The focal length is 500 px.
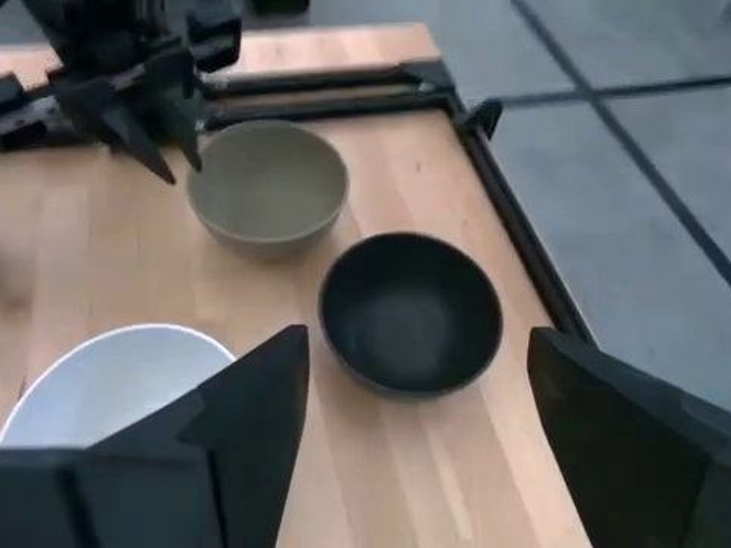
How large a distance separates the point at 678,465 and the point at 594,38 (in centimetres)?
274.8

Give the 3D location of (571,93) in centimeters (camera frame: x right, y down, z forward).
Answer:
(88.1, -77.1, 207.8)

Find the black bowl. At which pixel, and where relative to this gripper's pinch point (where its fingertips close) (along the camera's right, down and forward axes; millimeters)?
(411, 311), offset (34, 18, 356)

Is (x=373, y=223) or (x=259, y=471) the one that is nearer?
(x=259, y=471)

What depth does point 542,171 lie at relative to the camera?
1796 millimetres

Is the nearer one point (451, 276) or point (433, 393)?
point (433, 393)

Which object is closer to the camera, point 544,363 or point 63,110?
point 544,363

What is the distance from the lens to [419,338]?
0.45 m

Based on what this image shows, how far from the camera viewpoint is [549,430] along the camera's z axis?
95 millimetres

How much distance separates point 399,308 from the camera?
470 mm

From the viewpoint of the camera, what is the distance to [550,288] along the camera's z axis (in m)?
0.51

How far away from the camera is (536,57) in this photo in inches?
85.38

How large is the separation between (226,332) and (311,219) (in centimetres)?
14.1

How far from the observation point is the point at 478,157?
59.9 centimetres

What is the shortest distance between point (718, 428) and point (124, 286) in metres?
0.47

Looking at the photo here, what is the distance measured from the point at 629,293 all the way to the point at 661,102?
1098 millimetres

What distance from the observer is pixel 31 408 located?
0.29 m

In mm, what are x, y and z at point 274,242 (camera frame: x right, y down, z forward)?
(-79, -27, 426)
